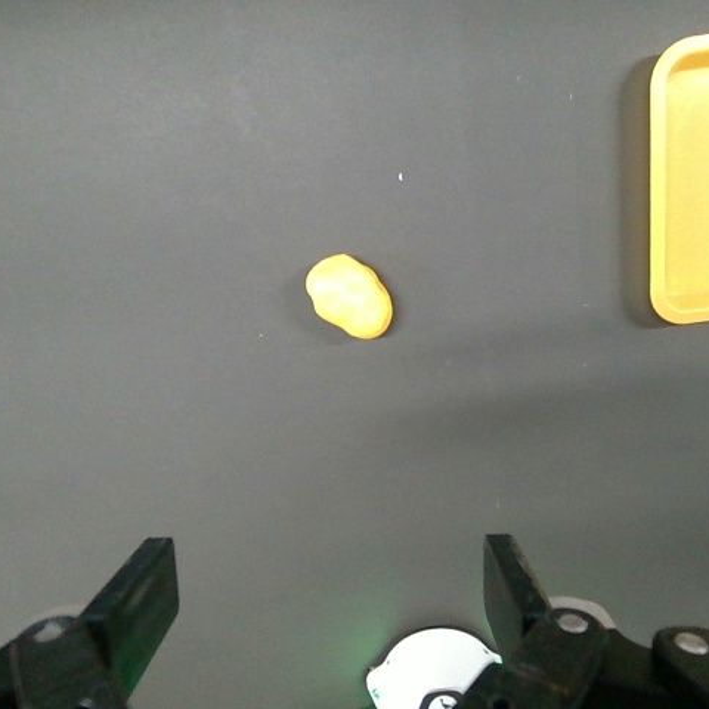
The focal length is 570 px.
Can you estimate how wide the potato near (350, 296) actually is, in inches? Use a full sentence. The span of the potato near (350, 296) from edge to edge is 2.6 inches.
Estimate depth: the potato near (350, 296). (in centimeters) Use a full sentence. In camera coordinates, the potato near (350, 296) has a depth of 55.3 centimeters.
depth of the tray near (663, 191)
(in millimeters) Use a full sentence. From the viewpoint of this photo, the tray near (663, 191) is 546 millimeters away.
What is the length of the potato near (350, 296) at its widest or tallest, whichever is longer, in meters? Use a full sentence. From one end to the other, the potato near (350, 296) is roughly 0.094 meters.
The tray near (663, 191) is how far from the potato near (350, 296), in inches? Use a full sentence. The Euclidean distance from the potato near (350, 296) to the tray near (663, 191) measures 12.5 inches.
